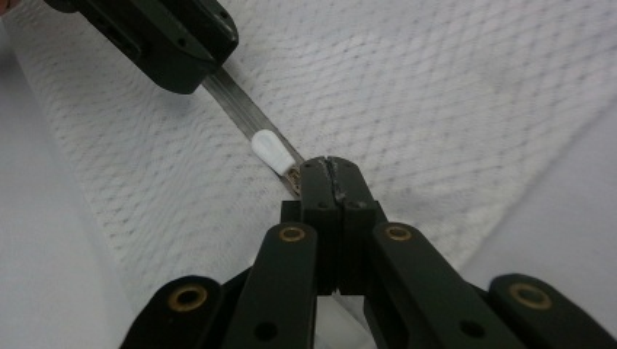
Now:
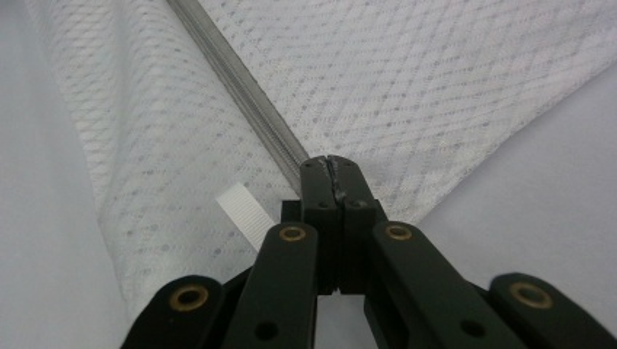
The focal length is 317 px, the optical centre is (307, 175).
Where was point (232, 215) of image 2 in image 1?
hidden
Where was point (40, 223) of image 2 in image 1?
[60, 285]
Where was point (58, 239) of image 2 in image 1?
[82, 301]
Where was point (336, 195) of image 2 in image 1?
on the gripper
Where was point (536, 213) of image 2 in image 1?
[586, 247]
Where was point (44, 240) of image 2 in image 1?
[67, 304]
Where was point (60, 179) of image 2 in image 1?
[76, 236]
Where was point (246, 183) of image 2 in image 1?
hidden
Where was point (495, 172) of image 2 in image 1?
[536, 204]
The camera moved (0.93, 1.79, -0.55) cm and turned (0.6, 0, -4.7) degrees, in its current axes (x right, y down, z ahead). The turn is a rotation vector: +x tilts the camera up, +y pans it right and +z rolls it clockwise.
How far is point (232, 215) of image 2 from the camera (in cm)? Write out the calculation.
Match in image 1: hidden, so can't triangulate
Depth ~ 9.7 cm
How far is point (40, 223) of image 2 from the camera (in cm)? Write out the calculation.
Match in image 1: (60, 285)
Lens distortion: small
Without the rotation = (60, 285) rotated by (-0.6, 0, 4.7) degrees = (51, 268)
Disparity in y = 268 - 223 = 45 px
Pixels from centre = 268 - 175 = 93 px
Depth = (focal length * move down - pixels from centre * move ahead) / disparity = (317 * 1.79 - 93 * (-0.55)) / 45 = (567.43 - (-51.15)) / 45 = 618.58 / 45 = 13.7 cm
